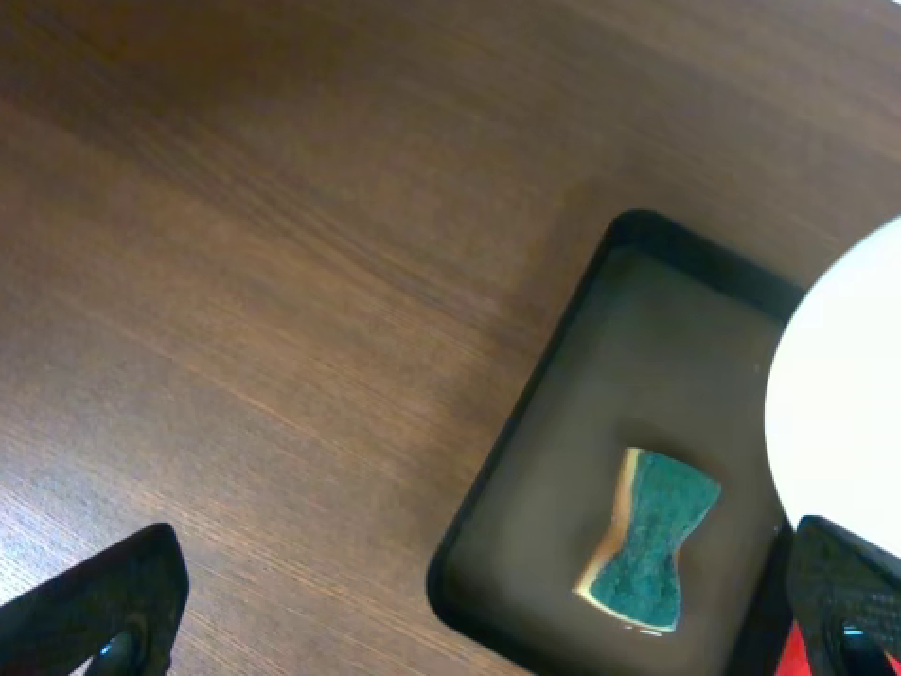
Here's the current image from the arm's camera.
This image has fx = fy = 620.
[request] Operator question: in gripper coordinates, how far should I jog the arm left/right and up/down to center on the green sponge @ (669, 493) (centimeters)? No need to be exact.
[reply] Right by 10 cm / down by 16 cm.
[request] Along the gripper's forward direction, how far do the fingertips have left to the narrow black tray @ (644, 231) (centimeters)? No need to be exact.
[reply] 33 cm.
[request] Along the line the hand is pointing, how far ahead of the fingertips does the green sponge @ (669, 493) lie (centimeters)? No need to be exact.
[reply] 20 cm.
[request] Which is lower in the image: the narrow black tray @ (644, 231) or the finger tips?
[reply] The finger tips.
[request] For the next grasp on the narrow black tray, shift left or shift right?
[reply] Right.
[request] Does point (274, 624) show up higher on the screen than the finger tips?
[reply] No.
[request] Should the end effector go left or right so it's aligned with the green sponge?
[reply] Right.
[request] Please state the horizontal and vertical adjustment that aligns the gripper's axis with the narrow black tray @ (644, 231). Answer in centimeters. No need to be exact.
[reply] Right by 10 cm / down by 4 cm.
